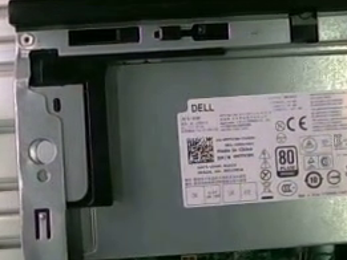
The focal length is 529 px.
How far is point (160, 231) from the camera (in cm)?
20.7
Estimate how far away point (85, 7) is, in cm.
19.5
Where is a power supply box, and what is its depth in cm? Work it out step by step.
Position in the image: (259, 148)
Opposite edges: (236, 53), (249, 249)
Size in pixels = √((249 - 236)² + (249 - 53)²) = 196 px
True size ≈ 7.8 cm
Distance = focal length · true size / size in pixels = 529 · 7.8 / 196 = 21.1 cm
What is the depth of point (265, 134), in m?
0.21
